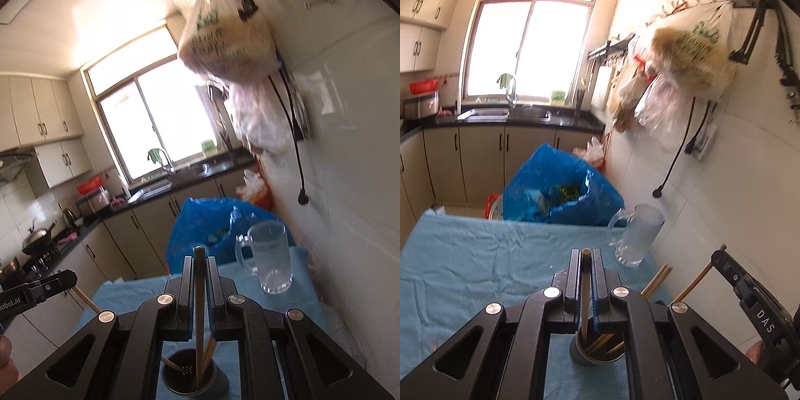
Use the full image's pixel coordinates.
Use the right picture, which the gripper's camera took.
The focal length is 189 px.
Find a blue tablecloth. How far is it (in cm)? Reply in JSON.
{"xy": [464, 262], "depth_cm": 36.5}
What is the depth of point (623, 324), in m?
0.07
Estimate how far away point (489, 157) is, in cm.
126.1
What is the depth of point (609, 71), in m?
1.13
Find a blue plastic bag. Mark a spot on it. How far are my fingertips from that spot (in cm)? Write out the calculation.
Where the fingertips would meet: pixel (585, 254), depth ≈ 13.1 cm
Blue plastic bag: pixel (557, 184), depth ≈ 77.5 cm
Forward = object depth − fingertip depth = 77.5 − 13.1 = 64.4 cm
Right of the fingertips ≈ -12.1 cm
Down from the fingertips ≈ -12.2 cm
Distance = √(forward² + right² + down²) = √(64.4² + (-12.1)² + (-12.2)²) = 66.7 cm
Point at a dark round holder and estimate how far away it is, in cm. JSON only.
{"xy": [587, 357], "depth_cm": 20.1}
